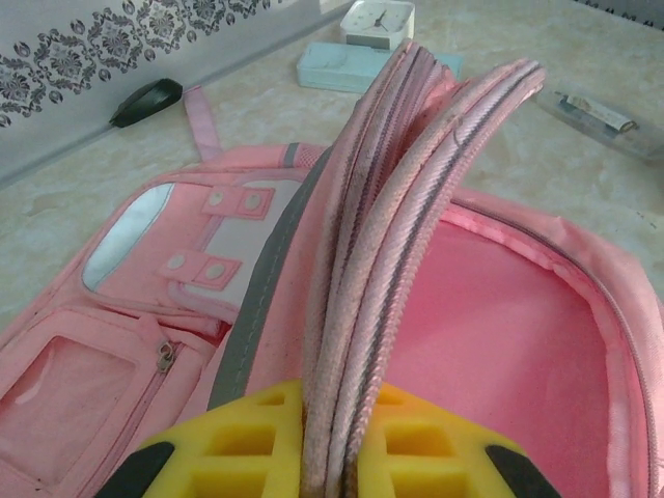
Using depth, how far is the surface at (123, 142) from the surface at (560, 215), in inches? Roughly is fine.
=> 19 inches
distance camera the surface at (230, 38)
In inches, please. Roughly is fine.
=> 22 inches
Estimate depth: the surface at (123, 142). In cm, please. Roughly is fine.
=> 48 centimeters
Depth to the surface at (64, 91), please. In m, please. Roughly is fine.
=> 0.46 meters
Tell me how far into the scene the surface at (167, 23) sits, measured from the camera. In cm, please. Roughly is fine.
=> 49 centimeters
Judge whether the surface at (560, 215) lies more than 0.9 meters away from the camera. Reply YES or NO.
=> NO
